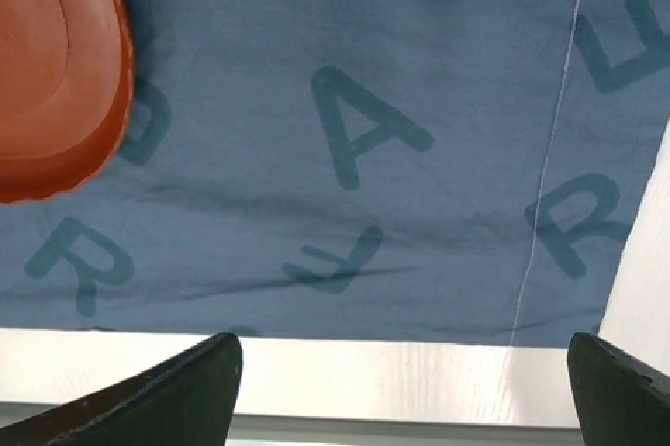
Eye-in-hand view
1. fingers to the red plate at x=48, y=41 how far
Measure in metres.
0.198 metres
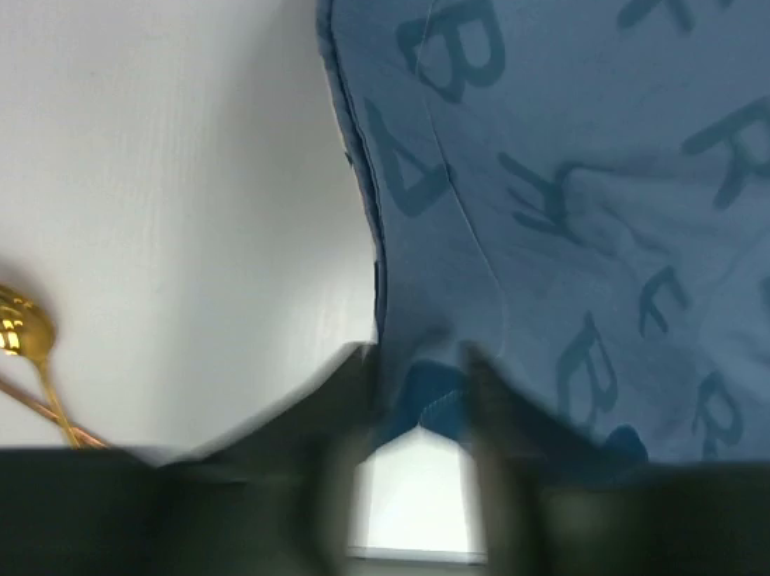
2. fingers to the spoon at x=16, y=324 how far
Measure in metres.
0.241 metres
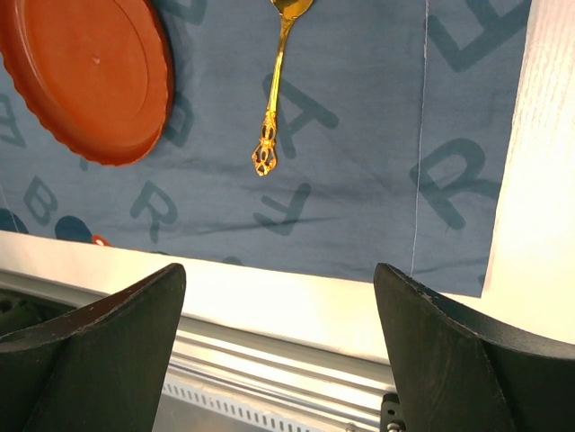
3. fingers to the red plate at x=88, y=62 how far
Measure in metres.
0.267 metres
